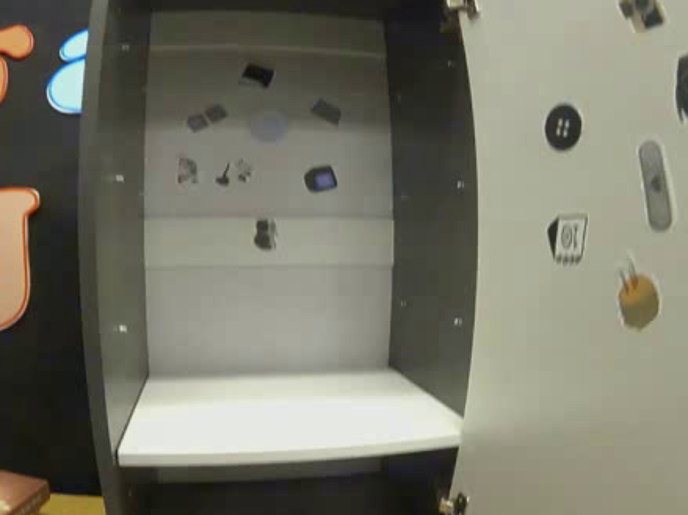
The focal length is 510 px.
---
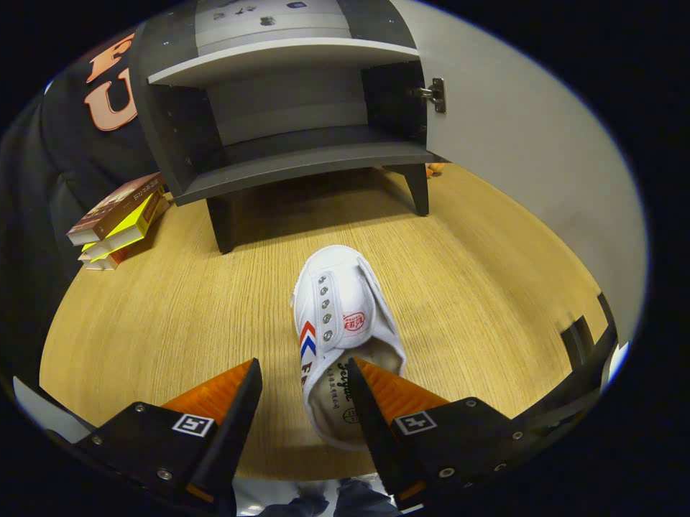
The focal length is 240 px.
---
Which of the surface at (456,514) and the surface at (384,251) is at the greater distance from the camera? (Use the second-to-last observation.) The surface at (384,251)
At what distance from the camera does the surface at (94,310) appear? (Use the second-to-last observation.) 35.6 cm
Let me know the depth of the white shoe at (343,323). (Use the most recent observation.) 15.3 cm
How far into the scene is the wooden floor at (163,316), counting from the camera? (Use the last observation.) 23.3 cm
